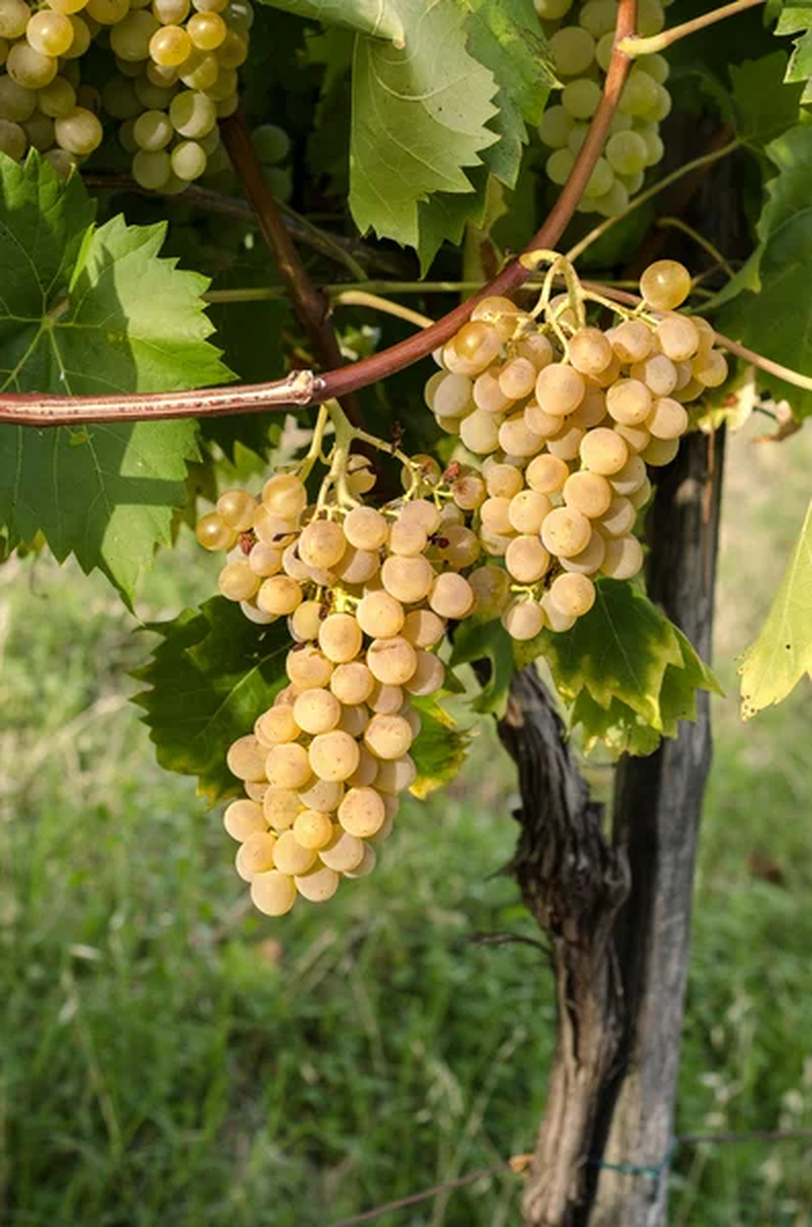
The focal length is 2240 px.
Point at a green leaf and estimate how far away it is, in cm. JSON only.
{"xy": [209, 688], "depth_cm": 78.0}
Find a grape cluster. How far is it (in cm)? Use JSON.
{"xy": [336, 669], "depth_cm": 66.3}
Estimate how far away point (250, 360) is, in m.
0.820
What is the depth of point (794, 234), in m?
0.756
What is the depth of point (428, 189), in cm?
67.0
